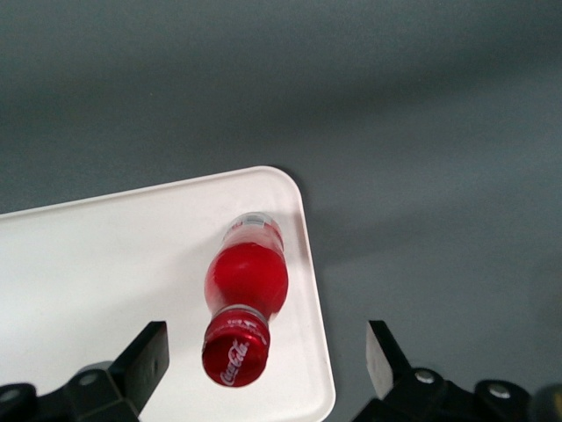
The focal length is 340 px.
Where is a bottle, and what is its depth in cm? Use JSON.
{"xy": [247, 280], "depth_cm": 18.4}
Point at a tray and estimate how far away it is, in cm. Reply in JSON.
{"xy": [94, 268], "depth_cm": 30.5}
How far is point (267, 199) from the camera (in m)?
0.308
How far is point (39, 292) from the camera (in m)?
0.305
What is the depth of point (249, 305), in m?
0.170
